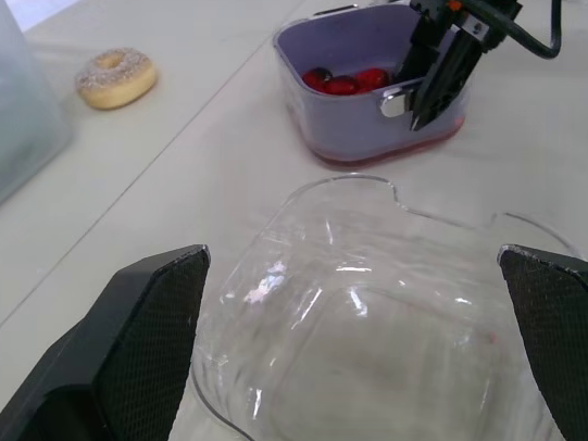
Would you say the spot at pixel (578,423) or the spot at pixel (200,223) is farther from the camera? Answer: The spot at pixel (200,223).
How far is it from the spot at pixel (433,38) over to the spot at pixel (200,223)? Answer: About 22.1 cm.
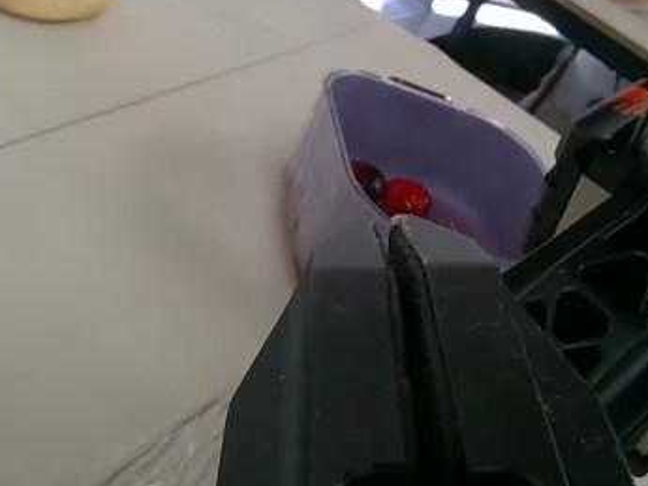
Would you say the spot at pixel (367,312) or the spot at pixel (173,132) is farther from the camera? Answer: The spot at pixel (173,132).
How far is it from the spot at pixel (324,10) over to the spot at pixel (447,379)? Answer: About 64.9 cm.
